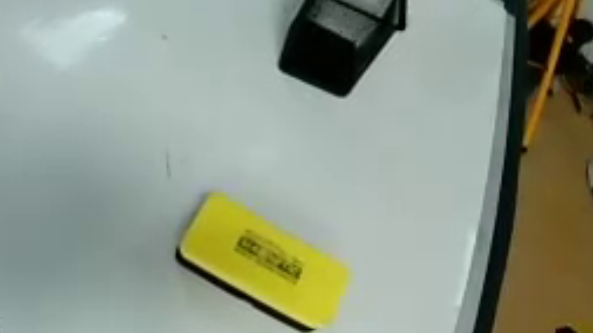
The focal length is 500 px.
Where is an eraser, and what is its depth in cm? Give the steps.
Location: (261, 261)
Edge pixels: (191, 222), (340, 306)
Span in pixels = sqrt((340 - 191)^2 + (306 - 222)^2) = 171 px
Physical span ≈ 11.1 cm
Depth = focal length * physical span / span in pixels = 500 * 11.1 / 171 = 32.5 cm
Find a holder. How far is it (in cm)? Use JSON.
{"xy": [341, 38], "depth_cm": 40.3}
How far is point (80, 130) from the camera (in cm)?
34.0
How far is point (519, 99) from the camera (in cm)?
56.2
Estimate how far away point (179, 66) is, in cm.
40.5
